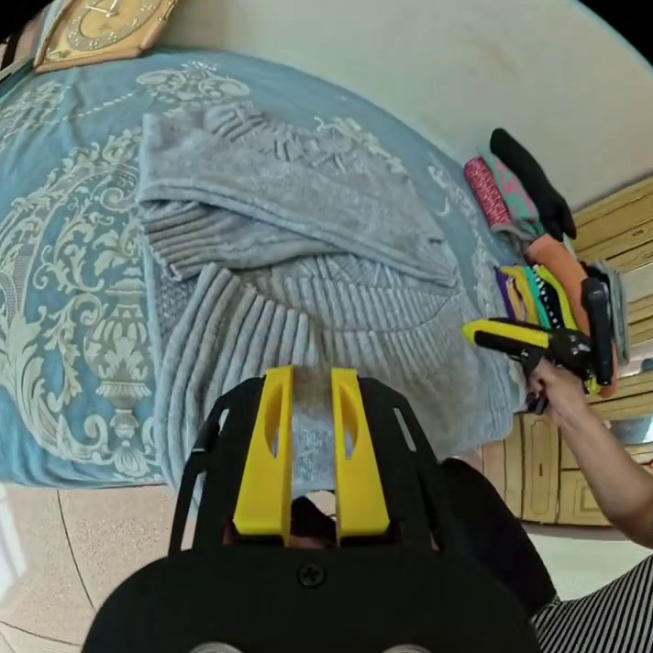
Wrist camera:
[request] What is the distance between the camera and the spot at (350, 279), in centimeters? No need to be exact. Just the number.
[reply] 34
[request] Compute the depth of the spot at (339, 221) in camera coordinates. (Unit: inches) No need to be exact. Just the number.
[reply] 14
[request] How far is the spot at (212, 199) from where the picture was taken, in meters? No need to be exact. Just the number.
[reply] 0.25
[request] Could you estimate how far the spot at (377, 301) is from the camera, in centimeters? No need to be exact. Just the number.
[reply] 34
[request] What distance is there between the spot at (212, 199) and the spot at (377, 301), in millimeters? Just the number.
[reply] 233
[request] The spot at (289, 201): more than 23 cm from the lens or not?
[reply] Yes
